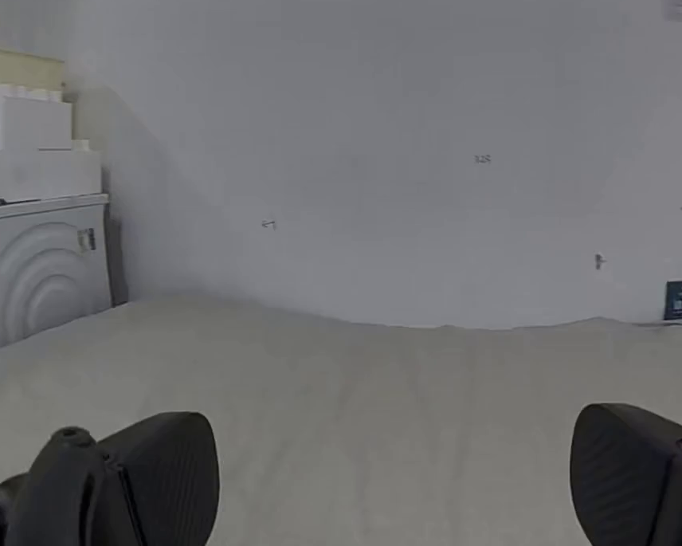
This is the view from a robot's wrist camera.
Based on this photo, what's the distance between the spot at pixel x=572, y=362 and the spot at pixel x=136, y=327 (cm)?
around 108.8cm
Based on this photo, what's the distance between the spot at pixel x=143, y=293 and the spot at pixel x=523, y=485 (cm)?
around 146.4cm
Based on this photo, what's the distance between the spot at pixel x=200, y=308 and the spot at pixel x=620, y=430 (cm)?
around 138.5cm
